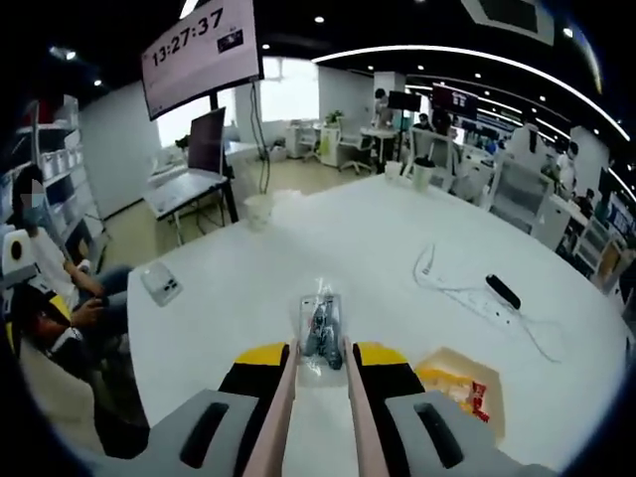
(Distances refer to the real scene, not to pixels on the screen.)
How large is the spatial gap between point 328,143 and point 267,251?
3658 millimetres

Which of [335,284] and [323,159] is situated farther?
[323,159]

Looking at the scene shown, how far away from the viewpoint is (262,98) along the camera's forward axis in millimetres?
3794

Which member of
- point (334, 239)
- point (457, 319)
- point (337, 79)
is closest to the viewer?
point (457, 319)

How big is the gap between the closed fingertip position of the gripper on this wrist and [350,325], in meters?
0.214

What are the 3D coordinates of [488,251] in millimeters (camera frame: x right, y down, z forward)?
(487, 16, 474)

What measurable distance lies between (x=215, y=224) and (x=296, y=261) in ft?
7.033

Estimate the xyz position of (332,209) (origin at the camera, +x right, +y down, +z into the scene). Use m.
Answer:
(0.034, -0.117, 0.658)

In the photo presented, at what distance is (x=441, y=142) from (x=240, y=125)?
405.1cm

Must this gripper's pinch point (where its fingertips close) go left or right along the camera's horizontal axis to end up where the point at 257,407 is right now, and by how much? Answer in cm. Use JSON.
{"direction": "left", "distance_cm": 3.2}

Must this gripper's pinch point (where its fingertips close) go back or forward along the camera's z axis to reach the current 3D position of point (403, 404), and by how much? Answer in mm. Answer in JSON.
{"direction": "back", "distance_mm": 76}

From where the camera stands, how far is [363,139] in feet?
10.522

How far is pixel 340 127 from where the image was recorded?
3.284 meters

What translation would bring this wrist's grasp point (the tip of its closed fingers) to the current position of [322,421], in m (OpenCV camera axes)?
(-0.010, 0.168, 0.071)

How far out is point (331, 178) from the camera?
330.2 cm

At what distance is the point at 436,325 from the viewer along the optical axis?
31.1 centimetres

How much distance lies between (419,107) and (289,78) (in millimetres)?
3156

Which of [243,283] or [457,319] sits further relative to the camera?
[243,283]

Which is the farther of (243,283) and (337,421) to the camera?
(243,283)

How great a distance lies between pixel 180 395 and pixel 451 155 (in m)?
2.045

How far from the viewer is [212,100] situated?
22.00 inches

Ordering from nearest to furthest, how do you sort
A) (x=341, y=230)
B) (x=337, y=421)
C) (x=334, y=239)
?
(x=337, y=421)
(x=334, y=239)
(x=341, y=230)

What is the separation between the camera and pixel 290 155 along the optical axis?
442.4 centimetres

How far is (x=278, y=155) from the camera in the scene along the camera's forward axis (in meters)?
4.295

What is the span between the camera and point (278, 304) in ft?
1.185

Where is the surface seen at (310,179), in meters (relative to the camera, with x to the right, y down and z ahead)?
(-0.179, -1.082, 3.284)

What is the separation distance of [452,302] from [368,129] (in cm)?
368.1
